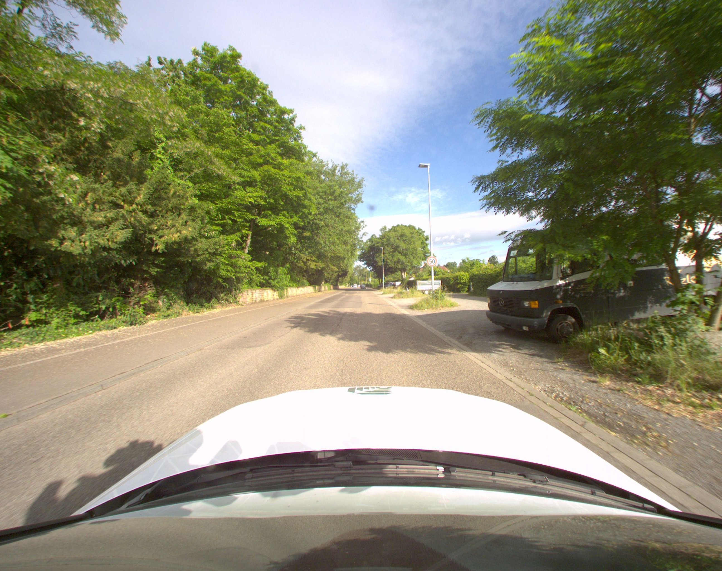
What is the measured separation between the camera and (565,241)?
4.07 metres

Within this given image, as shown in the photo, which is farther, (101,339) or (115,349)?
(101,339)

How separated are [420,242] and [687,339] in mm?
59723

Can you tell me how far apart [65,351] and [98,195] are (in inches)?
183

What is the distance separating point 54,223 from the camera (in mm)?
6471

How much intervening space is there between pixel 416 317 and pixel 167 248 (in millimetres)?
12093

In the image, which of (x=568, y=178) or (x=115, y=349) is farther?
(x=115, y=349)

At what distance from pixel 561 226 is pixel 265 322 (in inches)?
346

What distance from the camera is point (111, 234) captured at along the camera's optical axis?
7108 mm

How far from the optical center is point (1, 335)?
622 centimetres

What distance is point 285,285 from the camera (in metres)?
31.2

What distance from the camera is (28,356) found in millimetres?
4755

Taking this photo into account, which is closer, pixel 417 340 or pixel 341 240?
pixel 417 340

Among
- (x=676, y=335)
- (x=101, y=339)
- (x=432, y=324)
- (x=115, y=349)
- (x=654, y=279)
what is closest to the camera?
(x=676, y=335)

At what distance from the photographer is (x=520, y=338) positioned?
6011 mm

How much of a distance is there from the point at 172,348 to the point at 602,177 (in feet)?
27.1

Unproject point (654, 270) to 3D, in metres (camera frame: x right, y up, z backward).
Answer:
(6.25, 0.30, -5.87)

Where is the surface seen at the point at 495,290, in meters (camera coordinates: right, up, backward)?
(3.34, -0.16, -6.98)

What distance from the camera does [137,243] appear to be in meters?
10.1

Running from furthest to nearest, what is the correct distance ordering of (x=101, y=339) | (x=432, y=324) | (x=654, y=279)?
(x=432, y=324), (x=101, y=339), (x=654, y=279)

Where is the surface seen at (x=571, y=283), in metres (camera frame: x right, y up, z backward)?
(4.42, 0.01, -5.83)

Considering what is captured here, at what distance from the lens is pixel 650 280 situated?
590 centimetres

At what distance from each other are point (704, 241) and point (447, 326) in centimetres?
549
